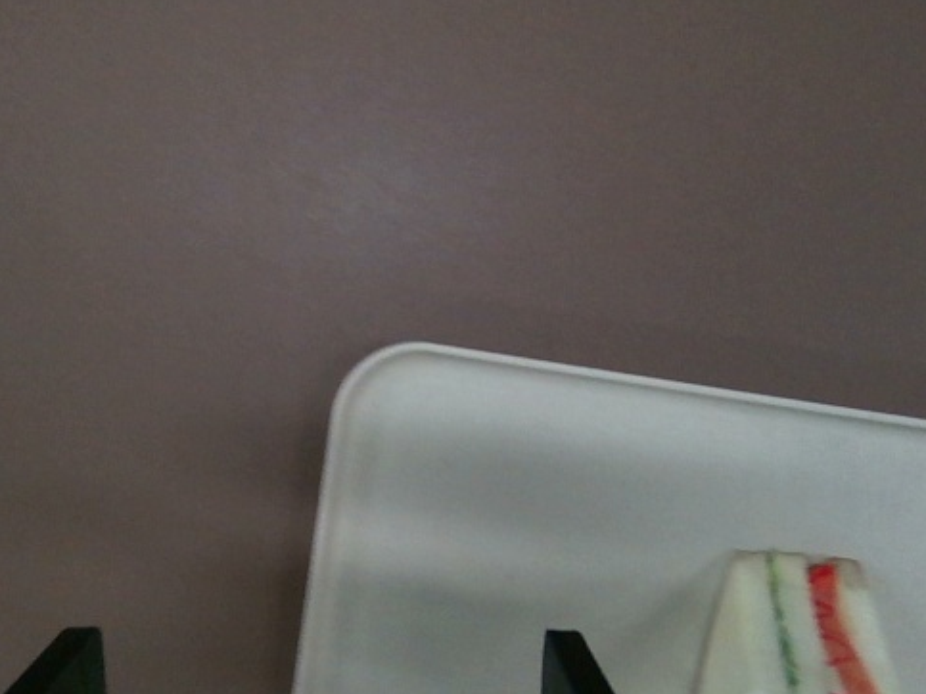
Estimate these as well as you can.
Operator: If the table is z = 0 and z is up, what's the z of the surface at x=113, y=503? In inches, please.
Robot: 0.0 inches.
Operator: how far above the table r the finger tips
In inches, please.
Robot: 5.8 inches.
